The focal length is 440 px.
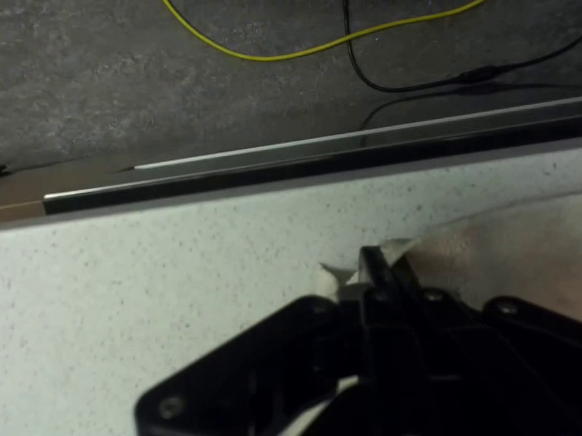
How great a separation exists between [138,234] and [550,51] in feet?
3.35

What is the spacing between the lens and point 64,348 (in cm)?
27.1

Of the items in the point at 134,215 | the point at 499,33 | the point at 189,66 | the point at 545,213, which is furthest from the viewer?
the point at 189,66

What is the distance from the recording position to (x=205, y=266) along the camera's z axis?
0.24m

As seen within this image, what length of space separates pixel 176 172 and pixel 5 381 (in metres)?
0.17

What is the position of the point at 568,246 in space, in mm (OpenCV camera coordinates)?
(133, 14, 211)

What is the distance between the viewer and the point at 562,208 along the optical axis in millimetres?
208

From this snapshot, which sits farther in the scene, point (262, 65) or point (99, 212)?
point (262, 65)

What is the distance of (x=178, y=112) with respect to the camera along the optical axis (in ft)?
3.68

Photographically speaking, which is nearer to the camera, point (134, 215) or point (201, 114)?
point (134, 215)

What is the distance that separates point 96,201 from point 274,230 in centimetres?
14.4

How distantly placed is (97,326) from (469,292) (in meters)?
0.21

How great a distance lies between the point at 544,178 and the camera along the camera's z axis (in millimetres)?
210

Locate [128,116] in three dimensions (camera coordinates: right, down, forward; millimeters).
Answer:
(-416, -261, 1147)

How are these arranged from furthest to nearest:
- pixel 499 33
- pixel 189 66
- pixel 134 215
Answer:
pixel 189 66 → pixel 499 33 → pixel 134 215

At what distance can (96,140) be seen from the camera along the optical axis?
3.871ft

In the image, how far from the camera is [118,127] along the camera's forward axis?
3.805ft

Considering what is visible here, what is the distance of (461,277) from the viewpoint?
0.22m

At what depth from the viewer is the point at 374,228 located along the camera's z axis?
0.23m

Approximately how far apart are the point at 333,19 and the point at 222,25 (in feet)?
0.84

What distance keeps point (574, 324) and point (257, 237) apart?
154 mm

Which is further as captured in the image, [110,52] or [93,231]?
[110,52]

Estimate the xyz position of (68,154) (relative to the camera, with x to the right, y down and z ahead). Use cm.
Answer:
(-59.9, -17.1, 120.5)
